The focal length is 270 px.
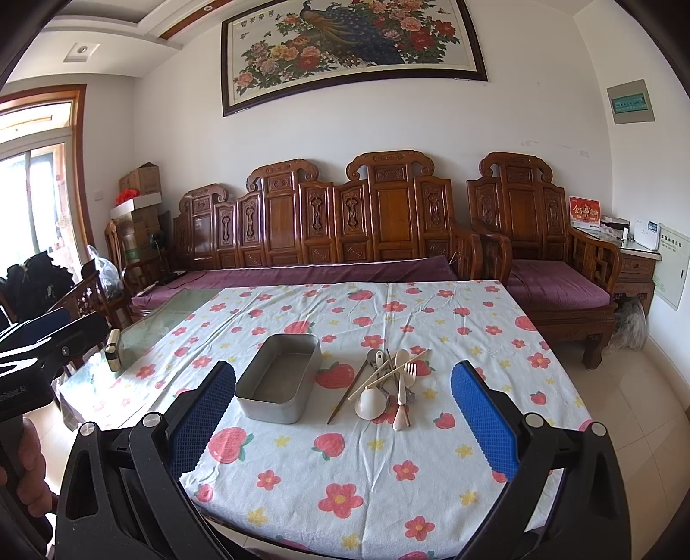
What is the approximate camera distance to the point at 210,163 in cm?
166.2

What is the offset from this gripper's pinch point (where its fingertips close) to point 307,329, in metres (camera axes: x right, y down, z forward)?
(-0.096, 0.065, 0.564)

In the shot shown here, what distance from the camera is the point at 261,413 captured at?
0.40 metres

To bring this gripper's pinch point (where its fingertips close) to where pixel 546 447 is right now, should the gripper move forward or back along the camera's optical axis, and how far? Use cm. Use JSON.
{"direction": "back", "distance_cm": 7.9}

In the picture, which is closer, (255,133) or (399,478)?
(399,478)

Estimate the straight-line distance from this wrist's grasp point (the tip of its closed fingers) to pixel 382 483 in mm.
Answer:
278

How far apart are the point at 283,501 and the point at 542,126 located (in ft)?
6.75

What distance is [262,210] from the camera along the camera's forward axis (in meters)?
1.65

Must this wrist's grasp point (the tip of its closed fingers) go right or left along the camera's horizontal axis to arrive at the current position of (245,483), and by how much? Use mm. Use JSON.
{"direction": "left", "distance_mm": 144}

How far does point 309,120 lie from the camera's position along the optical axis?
142.5cm

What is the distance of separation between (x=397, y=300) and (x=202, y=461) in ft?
2.17

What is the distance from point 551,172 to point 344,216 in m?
1.37

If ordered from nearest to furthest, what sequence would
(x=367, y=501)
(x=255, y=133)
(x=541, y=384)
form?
(x=367, y=501), (x=541, y=384), (x=255, y=133)

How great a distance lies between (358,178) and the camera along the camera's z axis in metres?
1.48

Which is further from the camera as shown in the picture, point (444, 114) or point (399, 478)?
point (444, 114)

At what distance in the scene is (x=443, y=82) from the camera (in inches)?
45.34

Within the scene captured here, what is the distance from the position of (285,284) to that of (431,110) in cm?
132.4

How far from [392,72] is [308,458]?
181.6 cm

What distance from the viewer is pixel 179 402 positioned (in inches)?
3.03

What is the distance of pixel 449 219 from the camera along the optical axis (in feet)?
4.55

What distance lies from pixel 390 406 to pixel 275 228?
4.821 ft

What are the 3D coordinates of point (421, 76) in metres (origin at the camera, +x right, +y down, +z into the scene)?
(0.469, -1.283, 1.155)

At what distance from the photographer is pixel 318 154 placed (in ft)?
4.94

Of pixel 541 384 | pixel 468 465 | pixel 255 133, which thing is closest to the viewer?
pixel 468 465

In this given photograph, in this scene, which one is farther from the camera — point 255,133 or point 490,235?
point 255,133

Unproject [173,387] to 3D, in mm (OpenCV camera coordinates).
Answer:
(-394, 223, 495)

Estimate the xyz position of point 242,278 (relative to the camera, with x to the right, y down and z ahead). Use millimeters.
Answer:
(-606, -71, 1515)
